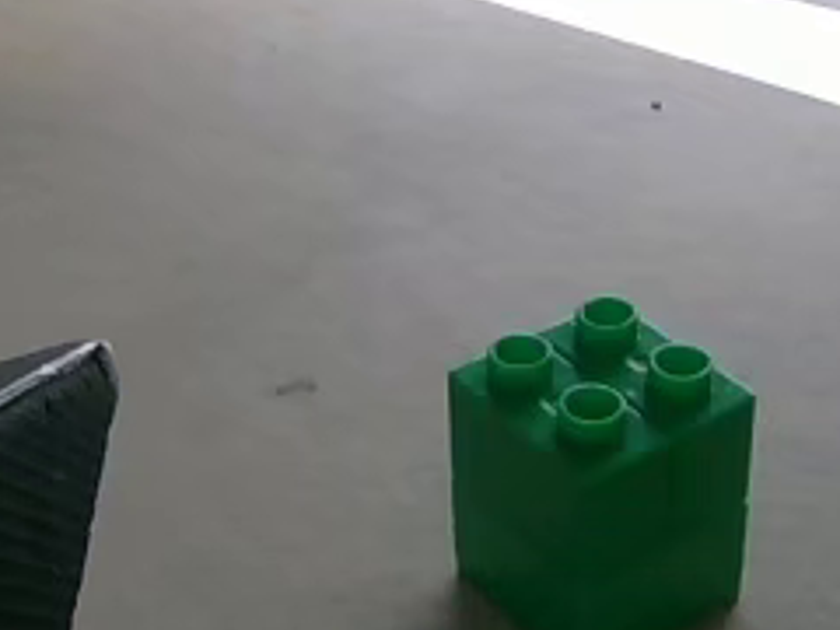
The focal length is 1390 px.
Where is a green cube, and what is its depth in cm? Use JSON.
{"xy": [600, 484], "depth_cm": 18.0}
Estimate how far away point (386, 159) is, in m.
0.336
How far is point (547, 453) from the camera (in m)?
0.184
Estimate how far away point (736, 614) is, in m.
0.202
